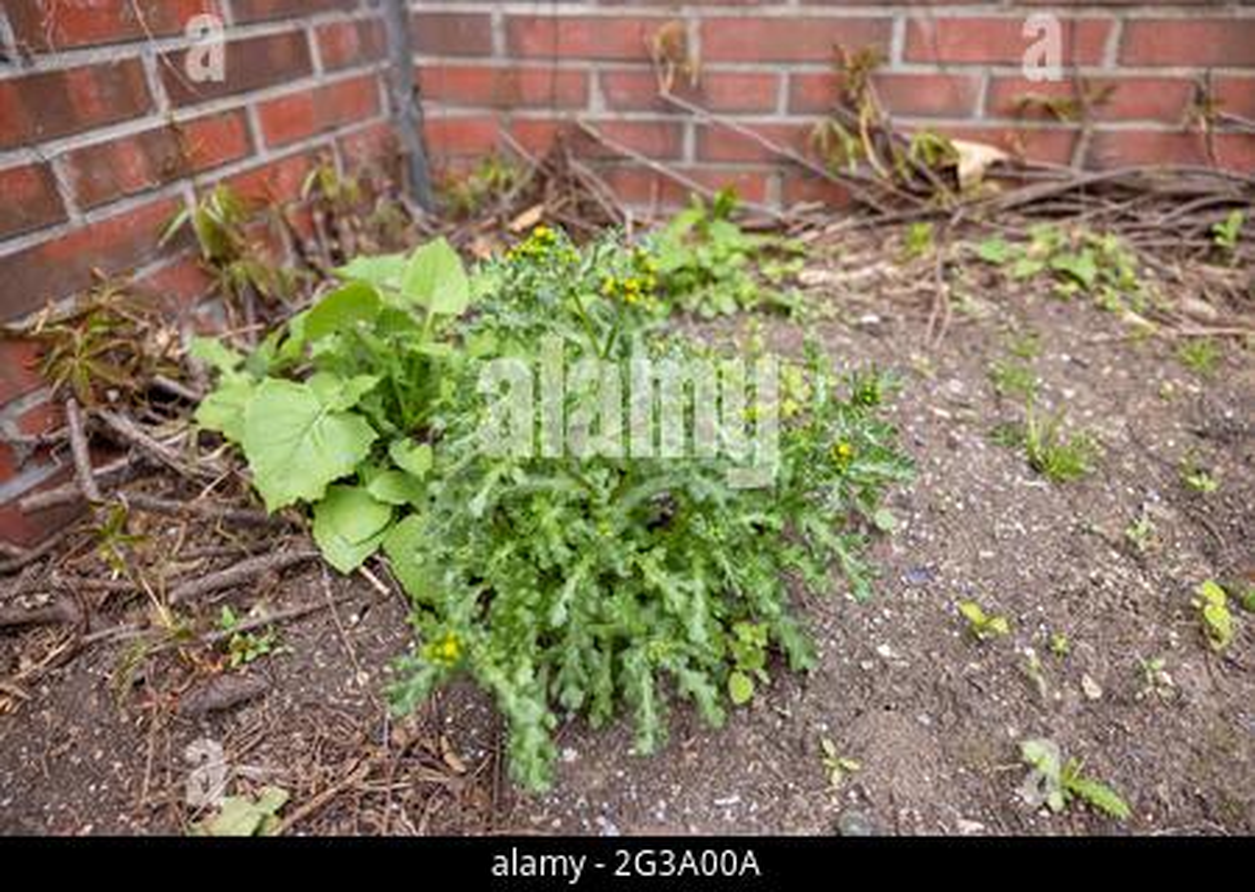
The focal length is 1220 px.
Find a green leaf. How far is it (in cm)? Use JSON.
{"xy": [302, 441], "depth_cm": 86.4}
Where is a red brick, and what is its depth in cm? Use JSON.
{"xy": [999, 40], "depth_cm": 119.7}
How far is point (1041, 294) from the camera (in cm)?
116.7
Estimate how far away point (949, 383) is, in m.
1.054
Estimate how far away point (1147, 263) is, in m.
1.198
